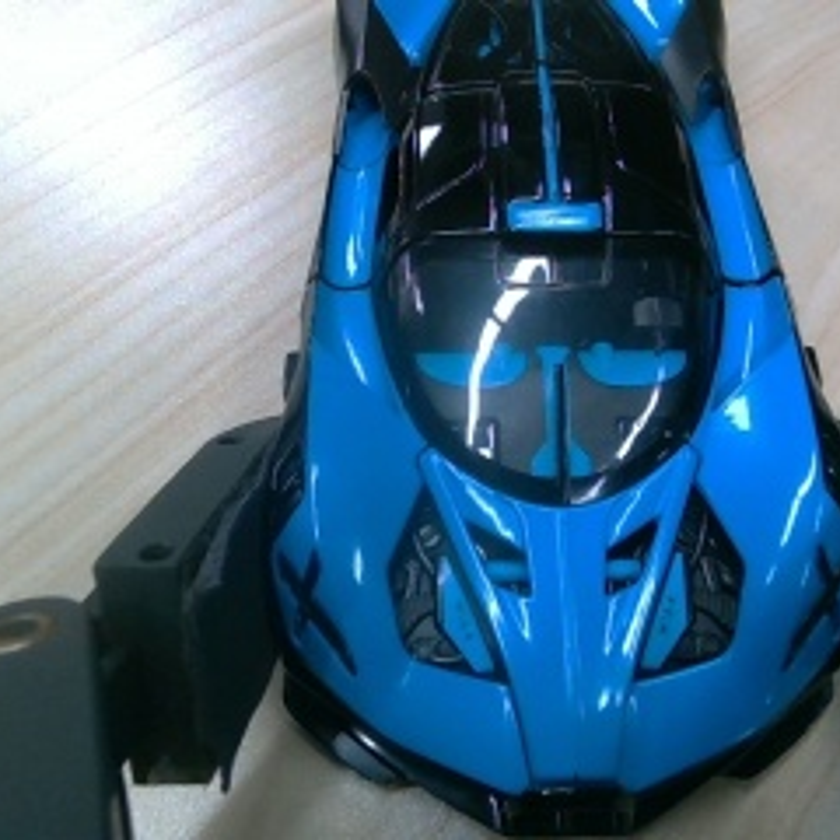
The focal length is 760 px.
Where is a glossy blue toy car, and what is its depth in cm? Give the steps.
Location: (561, 498)
Endpoints: (288, 416), (827, 416)
Apparent size = 827 - 288 = 539 px
True size ~ 5.7 cm
Distance = focal length * true size / apparent size = 760 * 5.7 / 539 = 8.0 cm
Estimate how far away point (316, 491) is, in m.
0.076
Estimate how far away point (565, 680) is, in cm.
7.0
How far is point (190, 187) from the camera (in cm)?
14.3
